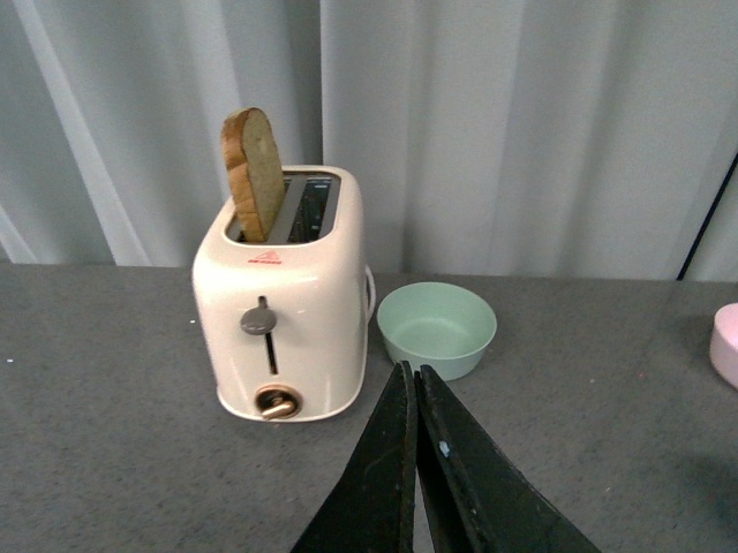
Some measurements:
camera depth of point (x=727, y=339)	17.9 in
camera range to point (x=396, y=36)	18.4 in
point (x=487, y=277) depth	24.7 in
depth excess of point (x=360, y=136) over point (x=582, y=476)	5.5 in
